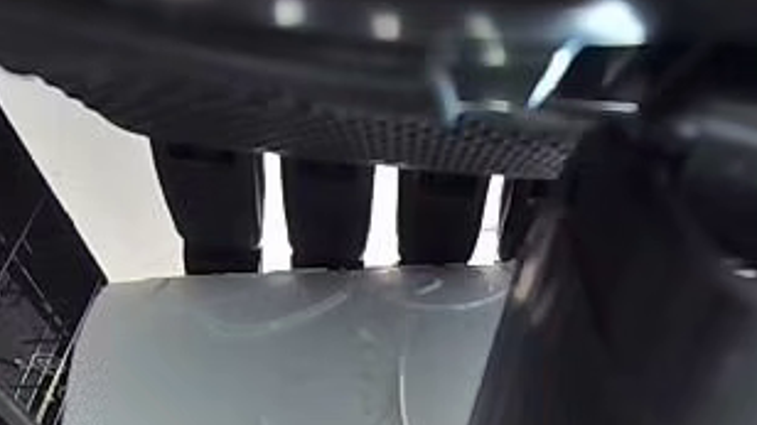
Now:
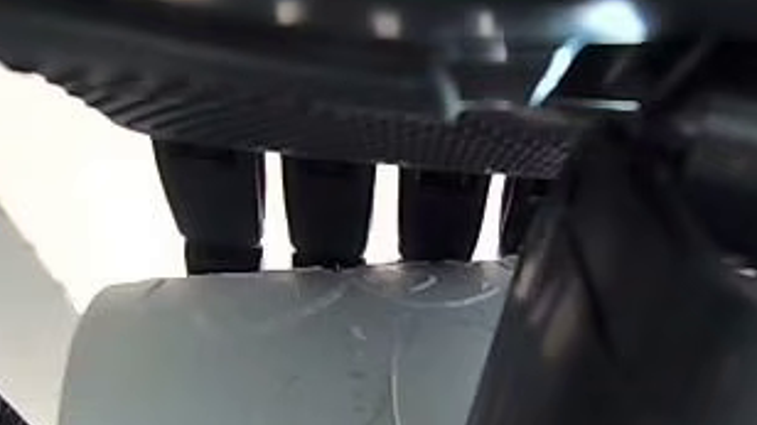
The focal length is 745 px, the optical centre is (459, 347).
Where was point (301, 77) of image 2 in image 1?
on the gripper
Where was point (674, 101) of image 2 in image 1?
on the gripper
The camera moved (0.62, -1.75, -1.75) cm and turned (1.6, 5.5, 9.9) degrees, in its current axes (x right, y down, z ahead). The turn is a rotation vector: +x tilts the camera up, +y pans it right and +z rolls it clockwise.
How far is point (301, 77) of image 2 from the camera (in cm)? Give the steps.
Same point in image 1: it moves with the camera, so can't triangulate
Estimated depth ≈ 5.6 cm
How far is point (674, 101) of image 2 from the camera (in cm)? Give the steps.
Same point in image 1: it moves with the camera, so can't triangulate
Estimated depth ≈ 5.3 cm
